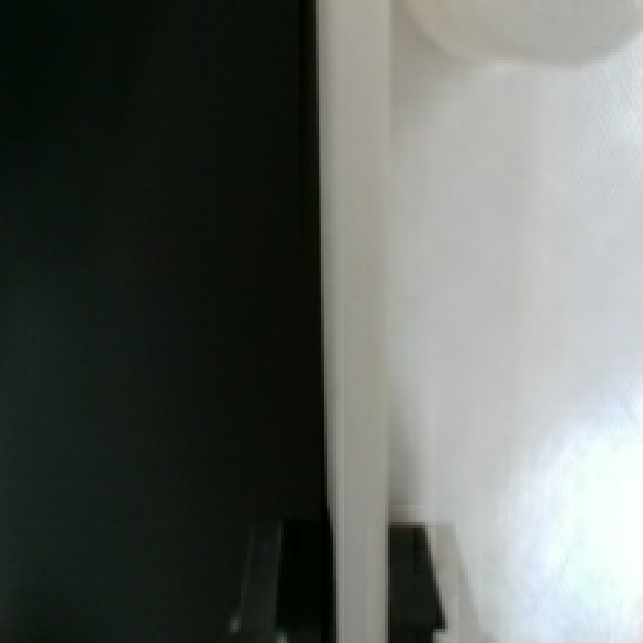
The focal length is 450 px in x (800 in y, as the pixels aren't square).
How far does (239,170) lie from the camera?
0.354 ft

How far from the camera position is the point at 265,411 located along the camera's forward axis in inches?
4.58

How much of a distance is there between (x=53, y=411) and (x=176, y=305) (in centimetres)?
3.4

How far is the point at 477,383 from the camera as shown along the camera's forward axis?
0.383ft

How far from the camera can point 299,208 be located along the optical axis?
11.0 centimetres

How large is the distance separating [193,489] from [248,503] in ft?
0.046

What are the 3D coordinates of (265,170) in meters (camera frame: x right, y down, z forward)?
(-0.014, -0.020, 0.108)

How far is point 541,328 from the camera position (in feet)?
0.379

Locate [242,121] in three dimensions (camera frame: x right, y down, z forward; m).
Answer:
(-0.020, -0.026, 0.106)

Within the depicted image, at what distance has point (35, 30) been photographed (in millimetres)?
100

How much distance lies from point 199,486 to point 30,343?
0.147ft

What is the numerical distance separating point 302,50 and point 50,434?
0.082 metres

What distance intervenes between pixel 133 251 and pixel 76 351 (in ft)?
0.067

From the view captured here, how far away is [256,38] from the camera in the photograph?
0.340 ft

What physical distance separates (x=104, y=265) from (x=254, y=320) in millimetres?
36

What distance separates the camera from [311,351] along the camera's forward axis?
0.115 metres

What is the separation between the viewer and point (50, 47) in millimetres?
101

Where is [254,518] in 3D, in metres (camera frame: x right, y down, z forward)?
(-0.019, 0.030, 0.120)
